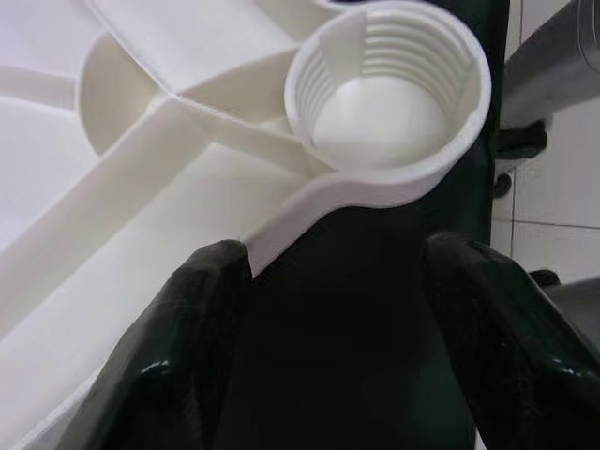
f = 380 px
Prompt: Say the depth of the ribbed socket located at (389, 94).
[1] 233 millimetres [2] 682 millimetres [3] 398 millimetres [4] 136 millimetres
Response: 4

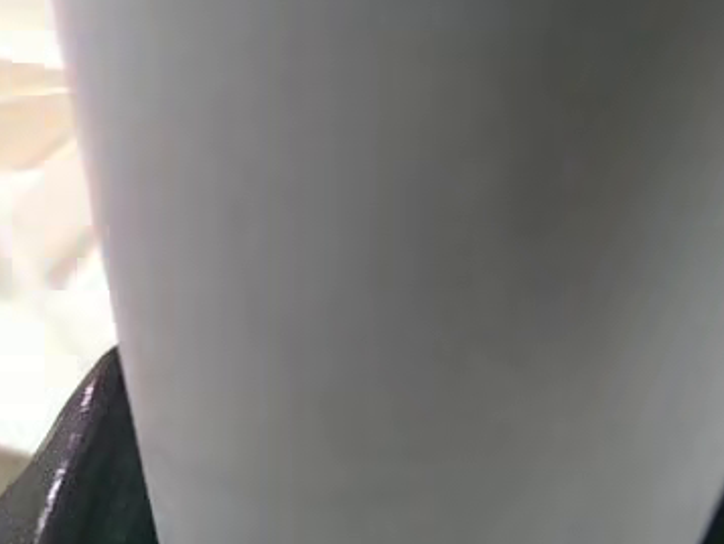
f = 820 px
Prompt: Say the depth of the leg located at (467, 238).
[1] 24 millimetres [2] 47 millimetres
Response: 2

